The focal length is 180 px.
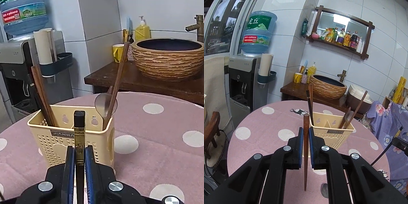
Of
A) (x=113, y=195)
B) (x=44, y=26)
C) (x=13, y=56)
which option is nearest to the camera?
(x=113, y=195)

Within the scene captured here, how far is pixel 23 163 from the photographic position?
415 mm

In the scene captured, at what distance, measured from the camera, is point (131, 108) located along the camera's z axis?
607 millimetres

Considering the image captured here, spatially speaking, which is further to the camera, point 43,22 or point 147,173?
point 43,22

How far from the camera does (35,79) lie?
32.9 centimetres

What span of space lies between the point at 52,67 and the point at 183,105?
0.607 metres

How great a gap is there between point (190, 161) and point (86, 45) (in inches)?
30.05

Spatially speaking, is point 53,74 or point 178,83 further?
point 53,74

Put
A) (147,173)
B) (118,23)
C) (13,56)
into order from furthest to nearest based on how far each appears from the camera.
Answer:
(118,23), (13,56), (147,173)

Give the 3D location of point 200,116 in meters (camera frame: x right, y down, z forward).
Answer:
(0.315, 0.044, 0.515)

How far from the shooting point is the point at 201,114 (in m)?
0.523

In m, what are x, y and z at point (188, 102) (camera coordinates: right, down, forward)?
(0.308, 0.002, 0.596)

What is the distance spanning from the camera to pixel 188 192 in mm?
297

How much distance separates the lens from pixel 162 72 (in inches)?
29.11

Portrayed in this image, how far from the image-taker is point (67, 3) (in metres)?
0.853

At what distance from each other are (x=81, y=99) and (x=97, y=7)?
0.584m

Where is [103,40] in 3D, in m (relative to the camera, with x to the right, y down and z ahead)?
(0.016, -0.366, 1.044)

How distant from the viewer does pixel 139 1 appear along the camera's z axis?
3.369 feet

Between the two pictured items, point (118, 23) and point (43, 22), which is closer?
point (43, 22)

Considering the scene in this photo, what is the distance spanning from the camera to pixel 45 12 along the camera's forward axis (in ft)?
3.140

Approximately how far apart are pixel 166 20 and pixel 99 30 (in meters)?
0.425

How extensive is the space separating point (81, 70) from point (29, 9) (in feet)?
1.471

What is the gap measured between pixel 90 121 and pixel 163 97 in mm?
409
